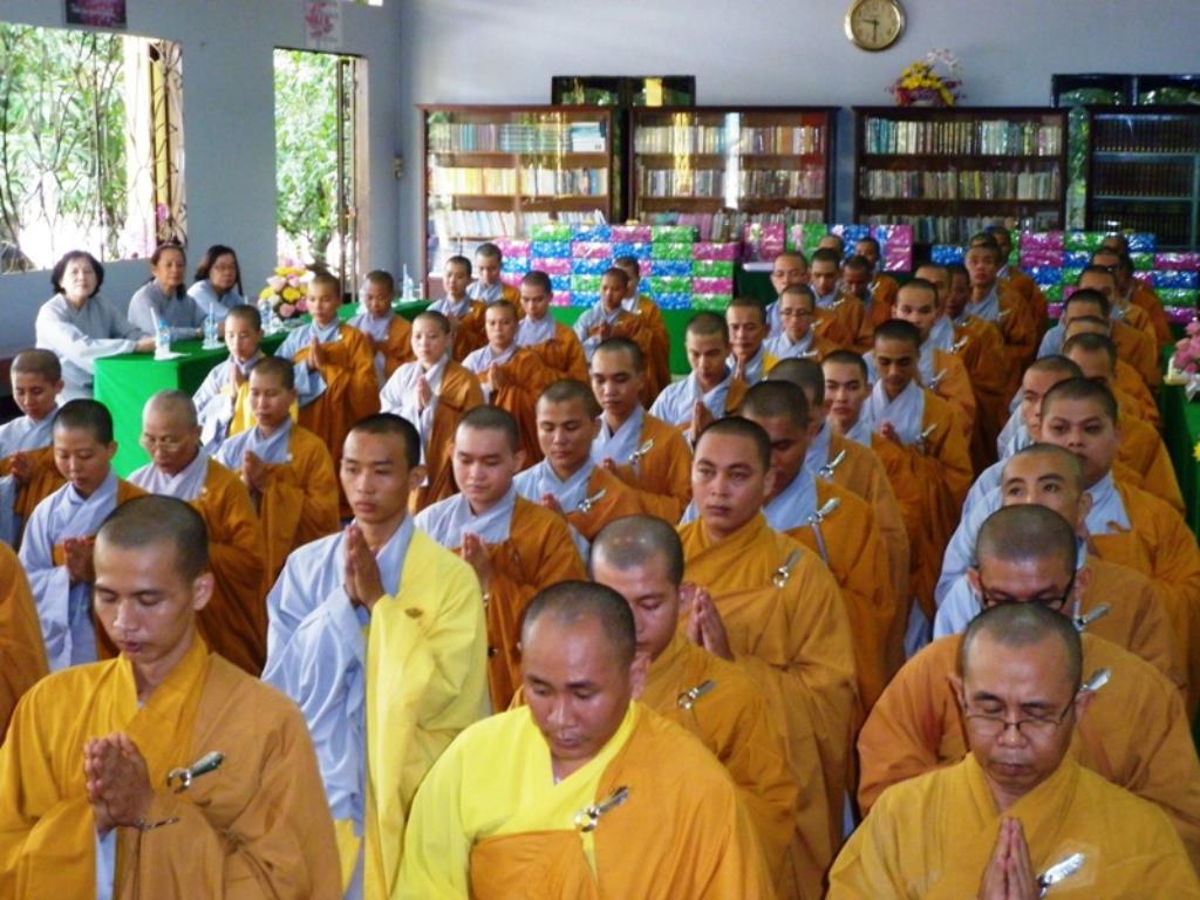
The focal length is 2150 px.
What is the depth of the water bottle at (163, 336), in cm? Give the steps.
Endpoints: (162, 318), (162, 360)
Actual size ≈ 19.8 cm
Size in the image = 360 − 318 = 42 px
Depth = focal length × actual size ÷ size in the image = 2150 × 19.8 ÷ 42 = 1013.6 cm
